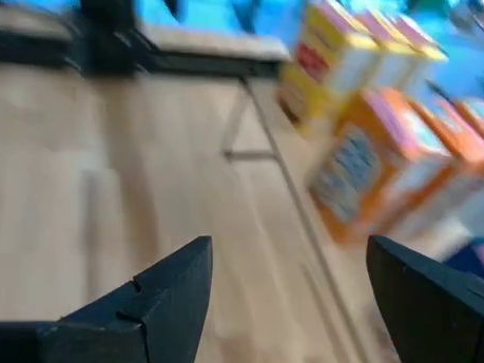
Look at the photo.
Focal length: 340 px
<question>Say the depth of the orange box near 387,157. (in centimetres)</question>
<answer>24.7 centimetres</answer>
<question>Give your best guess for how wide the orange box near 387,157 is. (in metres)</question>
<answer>0.076 metres</answer>
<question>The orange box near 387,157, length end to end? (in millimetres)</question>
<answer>121 millimetres</answer>
